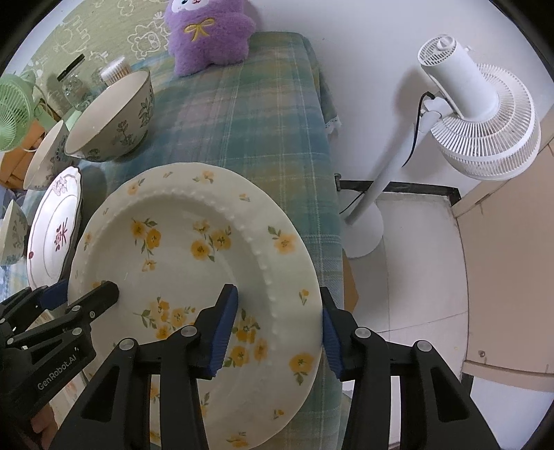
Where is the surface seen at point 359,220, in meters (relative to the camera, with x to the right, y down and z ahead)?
(0.358, -0.071, 0.864)

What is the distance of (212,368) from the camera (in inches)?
2.52

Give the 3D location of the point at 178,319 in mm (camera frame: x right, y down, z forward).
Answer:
(-67, 57, 129)

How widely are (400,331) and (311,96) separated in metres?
0.934

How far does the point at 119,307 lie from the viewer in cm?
13.1

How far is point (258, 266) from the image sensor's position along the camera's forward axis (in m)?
0.109

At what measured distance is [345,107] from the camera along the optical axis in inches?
18.42

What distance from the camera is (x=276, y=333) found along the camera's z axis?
97mm

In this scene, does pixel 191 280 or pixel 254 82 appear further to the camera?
pixel 254 82

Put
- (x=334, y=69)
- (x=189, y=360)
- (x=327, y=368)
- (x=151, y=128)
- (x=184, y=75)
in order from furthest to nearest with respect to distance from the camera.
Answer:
(x=334, y=69)
(x=184, y=75)
(x=151, y=128)
(x=327, y=368)
(x=189, y=360)

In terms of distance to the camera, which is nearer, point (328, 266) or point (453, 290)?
point (328, 266)

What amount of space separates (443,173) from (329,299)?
101.6 centimetres

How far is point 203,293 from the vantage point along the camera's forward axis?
5.17 inches

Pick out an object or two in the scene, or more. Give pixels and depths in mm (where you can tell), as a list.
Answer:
- purple plush (208, 38)
- white standing fan (481, 114)
- green-blue plaid tablecloth (263, 138): 178 mm

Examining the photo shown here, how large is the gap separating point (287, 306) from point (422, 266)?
980 mm

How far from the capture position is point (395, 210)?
0.893 m

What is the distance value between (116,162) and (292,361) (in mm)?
275

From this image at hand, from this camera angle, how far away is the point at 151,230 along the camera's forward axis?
5.54 inches
